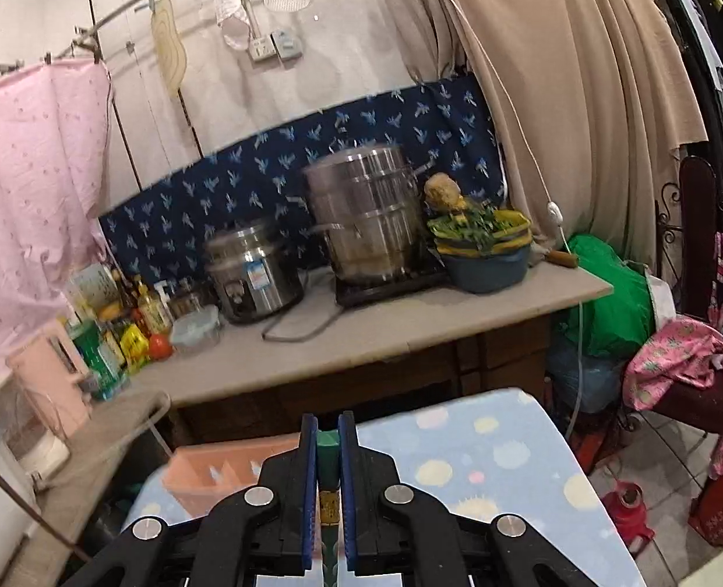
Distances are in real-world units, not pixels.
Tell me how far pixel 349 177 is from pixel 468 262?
0.320 meters

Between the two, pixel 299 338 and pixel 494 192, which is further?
pixel 494 192

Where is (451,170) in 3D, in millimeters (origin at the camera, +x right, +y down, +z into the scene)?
(289, -397, 1086)

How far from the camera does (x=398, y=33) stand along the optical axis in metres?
1.062

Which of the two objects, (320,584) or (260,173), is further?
(260,173)

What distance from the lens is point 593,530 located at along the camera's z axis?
26.0 cm

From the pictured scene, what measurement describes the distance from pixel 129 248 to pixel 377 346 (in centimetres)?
106.6

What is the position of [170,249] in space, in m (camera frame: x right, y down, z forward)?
(-0.692, -0.178, 1.192)

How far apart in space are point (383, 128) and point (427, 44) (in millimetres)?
363

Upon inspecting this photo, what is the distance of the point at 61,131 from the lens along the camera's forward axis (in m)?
0.836

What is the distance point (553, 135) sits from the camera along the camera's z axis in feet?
3.119

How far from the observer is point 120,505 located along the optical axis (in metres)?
0.573

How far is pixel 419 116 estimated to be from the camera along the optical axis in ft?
3.544

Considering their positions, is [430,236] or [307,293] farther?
[307,293]

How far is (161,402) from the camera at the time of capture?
27.13 inches

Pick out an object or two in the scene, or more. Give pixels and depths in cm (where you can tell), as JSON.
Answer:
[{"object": "blue cloth", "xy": [327, 149]}, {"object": "rice cooker", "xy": [251, 272], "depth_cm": 92.7}, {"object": "pink basket", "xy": [216, 476], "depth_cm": 36.3}, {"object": "steel steamer pot", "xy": [367, 214], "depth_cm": 81.0}, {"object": "counter", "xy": [385, 342], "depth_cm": 70.7}]

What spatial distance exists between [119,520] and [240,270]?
0.701 meters

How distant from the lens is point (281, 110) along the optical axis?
1.151m
